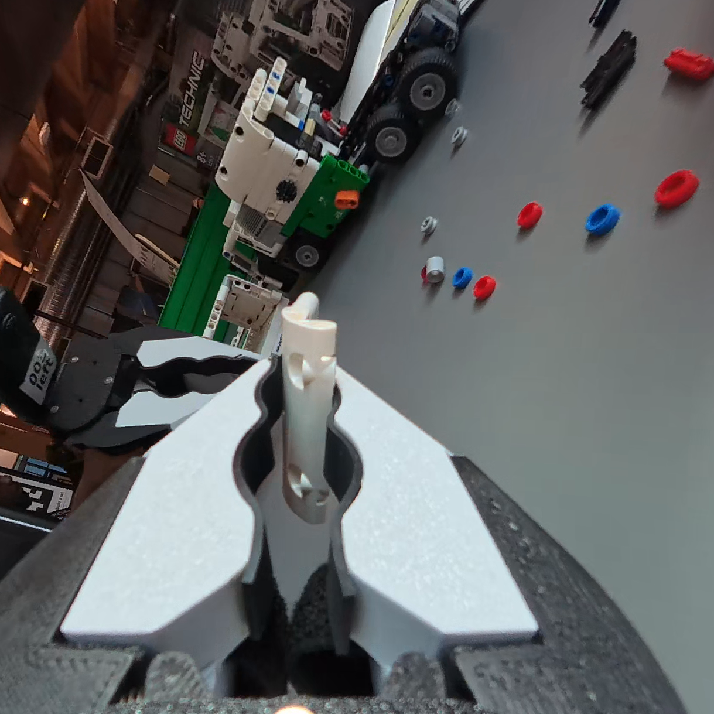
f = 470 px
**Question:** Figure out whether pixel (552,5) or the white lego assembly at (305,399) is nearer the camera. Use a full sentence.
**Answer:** For the white lego assembly at (305,399) versus pixel (552,5), closer to the camera is the white lego assembly at (305,399).

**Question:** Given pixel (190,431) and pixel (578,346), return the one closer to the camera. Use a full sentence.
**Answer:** Checking pixel (190,431) against pixel (578,346), the one with less depth is pixel (190,431).

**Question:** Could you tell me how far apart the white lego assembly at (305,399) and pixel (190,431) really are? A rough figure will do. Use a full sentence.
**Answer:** The direct distance between the white lego assembly at (305,399) and pixel (190,431) works out to 3 centimeters.

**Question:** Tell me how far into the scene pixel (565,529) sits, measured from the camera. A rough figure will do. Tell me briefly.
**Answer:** Looking through the camera, pixel (565,529) is about 11 centimeters away.

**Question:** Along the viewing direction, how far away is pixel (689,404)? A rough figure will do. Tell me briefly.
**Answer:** The photo places pixel (689,404) at a depth of 10 centimeters.

